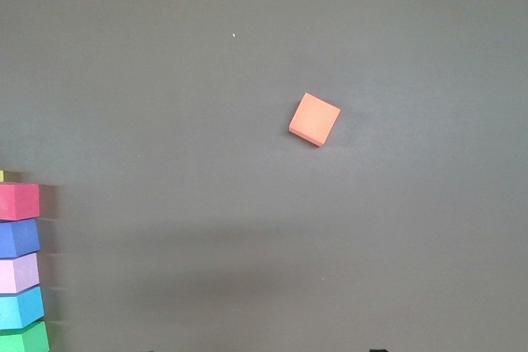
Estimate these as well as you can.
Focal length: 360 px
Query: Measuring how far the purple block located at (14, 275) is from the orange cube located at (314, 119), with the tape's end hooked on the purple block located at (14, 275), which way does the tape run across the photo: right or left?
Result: right
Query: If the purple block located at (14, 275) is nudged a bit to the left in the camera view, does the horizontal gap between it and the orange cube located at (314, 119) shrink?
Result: no
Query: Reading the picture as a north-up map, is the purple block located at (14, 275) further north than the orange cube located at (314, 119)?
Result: no
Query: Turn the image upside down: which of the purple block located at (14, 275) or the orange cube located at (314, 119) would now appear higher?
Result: the purple block
